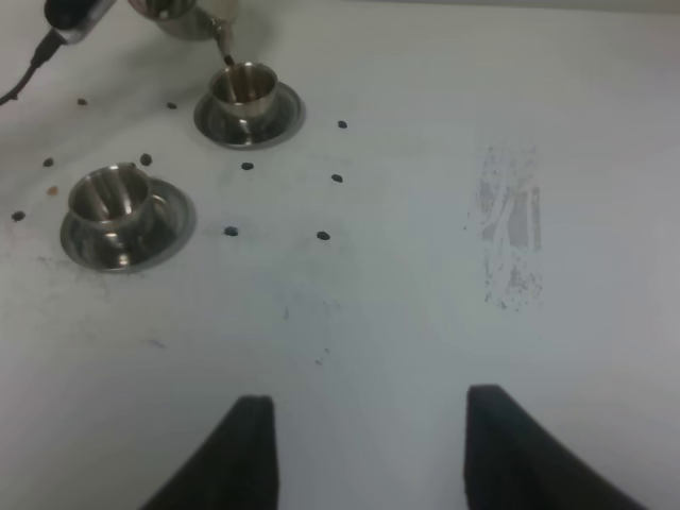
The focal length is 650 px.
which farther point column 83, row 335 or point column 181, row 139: point column 181, row 139
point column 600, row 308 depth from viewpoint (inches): 17
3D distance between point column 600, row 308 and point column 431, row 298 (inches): 4
